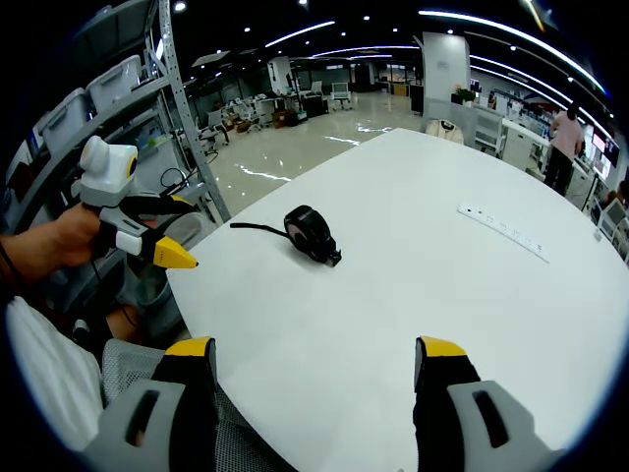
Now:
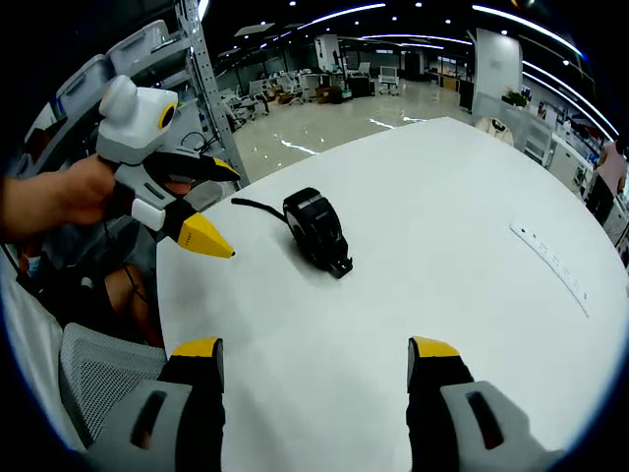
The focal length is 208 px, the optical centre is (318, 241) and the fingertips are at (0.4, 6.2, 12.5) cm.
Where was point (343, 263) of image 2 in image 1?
[334, 255]
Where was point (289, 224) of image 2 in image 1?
[289, 234]
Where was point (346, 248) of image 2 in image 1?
[334, 244]
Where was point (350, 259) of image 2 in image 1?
[339, 251]
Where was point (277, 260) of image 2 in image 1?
[284, 262]
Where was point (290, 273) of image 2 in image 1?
[295, 271]
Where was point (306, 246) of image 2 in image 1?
[306, 247]
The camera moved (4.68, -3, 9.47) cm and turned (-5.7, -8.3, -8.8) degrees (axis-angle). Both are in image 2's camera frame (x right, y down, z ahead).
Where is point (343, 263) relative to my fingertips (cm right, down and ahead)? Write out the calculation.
Same point in image 1: (334, 255)
Lens distortion: small
Corrected for the turn = (334, 255) rotated by (5.7, 8.3, 8.8) degrees = (364, 239)
Parallax in y = 239 - 263 = -24 px
Pixels from centre = 239 - 241 = -2 px
Depth = (focal length * move down - pixels from centre * move ahead) / parallax = (208 * (-3) - (-2) * 9.47) / (-24) = (-624 - (-18.94)) / (-24) = -605.06 / (-24) = 25.2 cm
Right of the camera = (x - centre x) * depth / focal length = (343 - 318) * 25.2 / 208 = 3.0 cm
Down from the camera = (y - centre y) * depth / focal length = (263 - 241) * 25.2 / 208 = 2.7 cm
Offset = (right, down, depth) - fingertips = (3.0, 2.7, 25.2) - (0.4, 6.2, 12.5) = (2.6, -3.5, 12.7) cm
Would the fingertips close on that exact spot? no
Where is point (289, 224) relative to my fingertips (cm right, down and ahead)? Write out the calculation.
Same point in image 1: (289, 234)
Lens distortion: small
Corrected for the turn = (289, 234) rotated by (5.7, 8.3, 8.8) degrees = (322, 211)
Parallax in x = 322 - 289 = 33 px
Pixels from centre = 322 - 318 = 4 px
Depth = (focal length * move right - pixels from centre * move ahead) / parallax = (208 * 4.68 - 4 * 9.47) / 33 = (973.44 - 37.88) / 33 = 935.56 / 33 = 28.4 cm
Right of the camera = (x - centre x) * depth / focal length = (289 - 318) * 28.4 / 208 = -4.0 cm
Down from the camera = (y - centre y) * depth / focal length = (224 - 241) * 28.4 / 208 = -2.3 cm
Offset = (right, down, depth) - fingertips = (-4.0, -2.3, 28.4) - (0.4, 6.2, 12.5) = (-4.4, -8.5, 15.9) cm
Would the fingertips close on that exact spot? no
